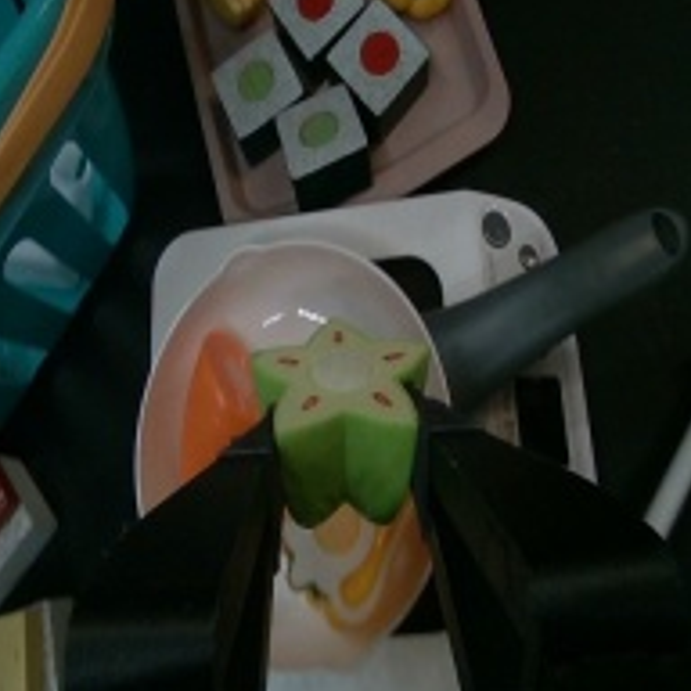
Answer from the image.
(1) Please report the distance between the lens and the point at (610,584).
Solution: 7.4cm.
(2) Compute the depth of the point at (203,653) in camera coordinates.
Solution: 6.9cm.
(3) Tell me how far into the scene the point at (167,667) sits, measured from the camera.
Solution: 6.9cm.
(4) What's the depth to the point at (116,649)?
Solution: 6.9cm.
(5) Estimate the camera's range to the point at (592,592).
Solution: 7.3cm.
